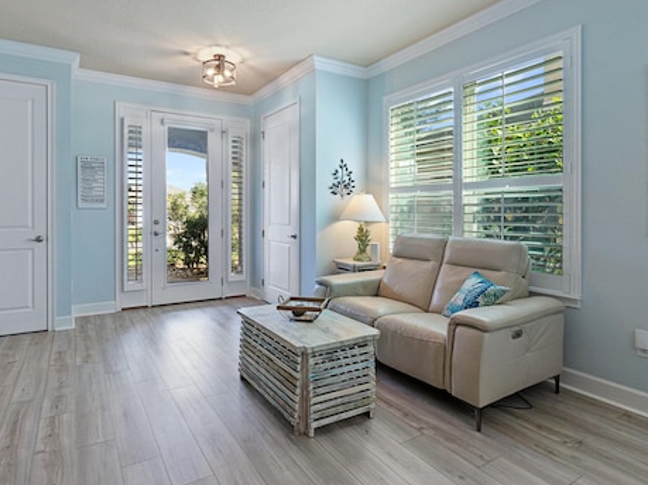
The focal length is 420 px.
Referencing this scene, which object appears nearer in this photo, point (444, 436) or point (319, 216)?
point (444, 436)

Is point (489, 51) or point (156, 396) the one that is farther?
point (489, 51)

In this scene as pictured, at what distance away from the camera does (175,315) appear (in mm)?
4626

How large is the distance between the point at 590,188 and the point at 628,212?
0.26m

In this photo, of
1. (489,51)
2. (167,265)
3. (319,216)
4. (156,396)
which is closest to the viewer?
(156,396)

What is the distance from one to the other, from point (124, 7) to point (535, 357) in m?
3.82

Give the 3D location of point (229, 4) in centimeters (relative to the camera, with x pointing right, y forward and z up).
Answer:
(-73, 314, 183)

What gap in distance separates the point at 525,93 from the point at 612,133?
66 cm

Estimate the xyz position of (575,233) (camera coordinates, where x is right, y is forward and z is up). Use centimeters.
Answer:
(163, 283, 6)

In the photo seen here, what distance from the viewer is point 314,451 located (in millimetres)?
2096

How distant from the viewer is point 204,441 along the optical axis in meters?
2.15

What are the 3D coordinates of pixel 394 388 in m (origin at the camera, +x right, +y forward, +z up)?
(0.47, 2.89, -0.99)

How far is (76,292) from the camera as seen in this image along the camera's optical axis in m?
4.54

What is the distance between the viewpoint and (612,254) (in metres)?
2.68

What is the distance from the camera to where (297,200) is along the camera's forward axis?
4582 millimetres

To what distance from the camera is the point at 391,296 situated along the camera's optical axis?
348cm

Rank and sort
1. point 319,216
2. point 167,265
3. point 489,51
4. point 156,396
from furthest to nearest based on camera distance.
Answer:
point 167,265, point 319,216, point 489,51, point 156,396

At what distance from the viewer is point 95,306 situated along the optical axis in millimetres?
4635

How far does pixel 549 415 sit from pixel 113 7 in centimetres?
413

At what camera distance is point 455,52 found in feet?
11.8

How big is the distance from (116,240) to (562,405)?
4493 millimetres

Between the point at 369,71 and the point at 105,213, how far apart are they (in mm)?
3342

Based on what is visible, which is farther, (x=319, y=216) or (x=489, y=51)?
(x=319, y=216)
